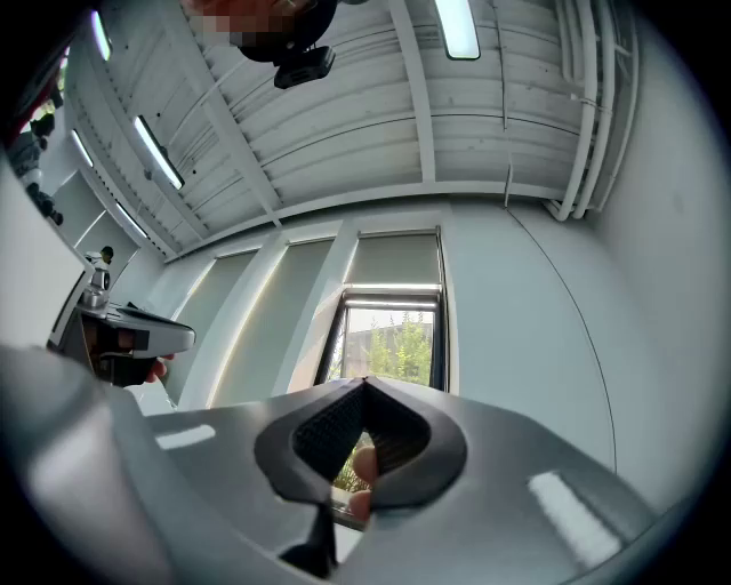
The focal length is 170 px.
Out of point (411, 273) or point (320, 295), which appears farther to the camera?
point (411, 273)

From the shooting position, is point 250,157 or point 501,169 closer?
point 501,169

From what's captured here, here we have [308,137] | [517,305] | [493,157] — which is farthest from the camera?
[308,137]

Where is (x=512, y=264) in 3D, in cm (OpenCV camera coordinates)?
(87.9, -16.7, 83.8)

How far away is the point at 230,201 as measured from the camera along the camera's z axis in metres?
1.899

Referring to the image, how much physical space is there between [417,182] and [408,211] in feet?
0.906

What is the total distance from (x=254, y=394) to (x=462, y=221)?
1983mm

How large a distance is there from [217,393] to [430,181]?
247.6cm

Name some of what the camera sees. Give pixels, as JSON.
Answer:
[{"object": "window", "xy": [395, 343]}]

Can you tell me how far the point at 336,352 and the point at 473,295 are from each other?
996mm

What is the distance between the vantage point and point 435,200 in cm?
140.1

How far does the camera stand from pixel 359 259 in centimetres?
147.9

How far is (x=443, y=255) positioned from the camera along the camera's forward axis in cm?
122.6

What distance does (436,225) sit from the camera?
1395mm

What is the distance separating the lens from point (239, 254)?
226.5 centimetres

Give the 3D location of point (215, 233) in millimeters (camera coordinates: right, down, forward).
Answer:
(-2577, -1026, 2385)

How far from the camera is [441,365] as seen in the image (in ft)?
2.892

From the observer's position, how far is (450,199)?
4.521 ft
